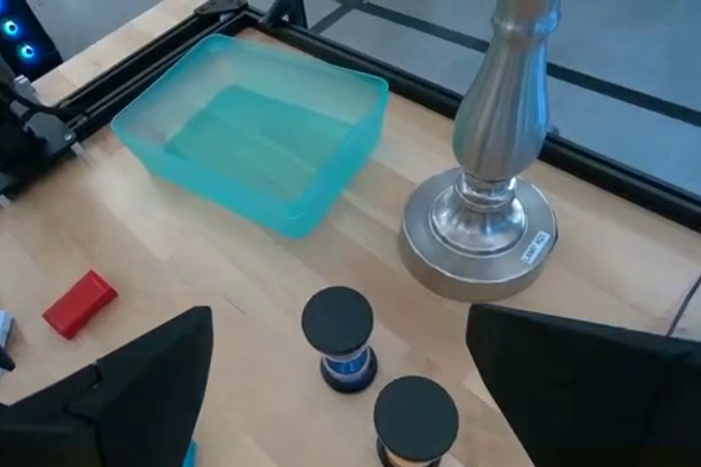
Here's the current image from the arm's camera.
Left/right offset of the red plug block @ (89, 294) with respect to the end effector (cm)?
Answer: Roughly 21.7 centimeters to the left for the red plug block @ (89, 294).
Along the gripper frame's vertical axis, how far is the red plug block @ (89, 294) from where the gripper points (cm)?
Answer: The up/down move of the end effector in its own frame that lines it up with the red plug block @ (89, 294) is 13.8 centimeters down.
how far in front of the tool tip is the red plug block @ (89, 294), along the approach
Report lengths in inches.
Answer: 11.6 inches along the approach axis.
